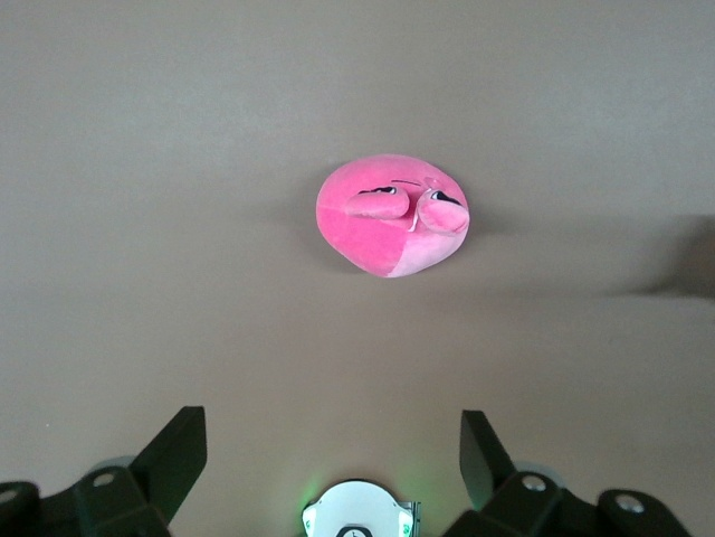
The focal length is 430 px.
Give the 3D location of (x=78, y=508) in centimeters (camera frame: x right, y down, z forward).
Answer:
(-6.3, 5.2, 9.6)

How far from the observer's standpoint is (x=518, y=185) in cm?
57.1

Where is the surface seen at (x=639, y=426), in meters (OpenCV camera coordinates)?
(0.422, 0.232, 0.649)

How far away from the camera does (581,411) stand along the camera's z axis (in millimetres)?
648

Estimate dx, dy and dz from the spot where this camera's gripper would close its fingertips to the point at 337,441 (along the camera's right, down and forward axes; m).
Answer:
(-0.026, 0.204, 0.520)

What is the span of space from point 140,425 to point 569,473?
69.0 centimetres

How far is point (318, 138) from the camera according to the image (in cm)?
57.0

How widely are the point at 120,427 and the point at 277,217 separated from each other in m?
0.443

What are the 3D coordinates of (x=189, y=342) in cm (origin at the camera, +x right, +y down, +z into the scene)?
(-26.0, 10.6, 65.6)

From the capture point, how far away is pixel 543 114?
548 mm

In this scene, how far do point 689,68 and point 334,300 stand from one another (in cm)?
53.5

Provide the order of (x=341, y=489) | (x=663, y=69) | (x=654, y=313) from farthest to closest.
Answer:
(x=341, y=489) > (x=654, y=313) > (x=663, y=69)

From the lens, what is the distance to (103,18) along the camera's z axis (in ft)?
1.796

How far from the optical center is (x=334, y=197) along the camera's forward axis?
1.627 feet

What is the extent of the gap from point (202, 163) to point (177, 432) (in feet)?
1.717

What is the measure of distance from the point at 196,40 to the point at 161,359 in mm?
456

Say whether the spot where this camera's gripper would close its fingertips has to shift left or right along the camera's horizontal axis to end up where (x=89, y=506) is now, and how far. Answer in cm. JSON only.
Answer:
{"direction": "left", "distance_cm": 5.0}

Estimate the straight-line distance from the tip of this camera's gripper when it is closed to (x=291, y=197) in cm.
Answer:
46.6

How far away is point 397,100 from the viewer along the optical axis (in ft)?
1.815

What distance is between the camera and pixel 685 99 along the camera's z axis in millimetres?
534

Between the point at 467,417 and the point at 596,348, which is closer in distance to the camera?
the point at 467,417

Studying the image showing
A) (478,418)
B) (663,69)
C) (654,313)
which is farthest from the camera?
(654,313)

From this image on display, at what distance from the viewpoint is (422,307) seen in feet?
2.037

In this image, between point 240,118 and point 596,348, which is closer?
point 240,118

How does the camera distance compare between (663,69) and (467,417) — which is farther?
(663,69)

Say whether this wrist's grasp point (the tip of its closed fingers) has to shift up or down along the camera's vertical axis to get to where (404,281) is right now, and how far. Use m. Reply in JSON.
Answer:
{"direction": "up", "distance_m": 0.051}

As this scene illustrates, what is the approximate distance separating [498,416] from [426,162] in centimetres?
39.7
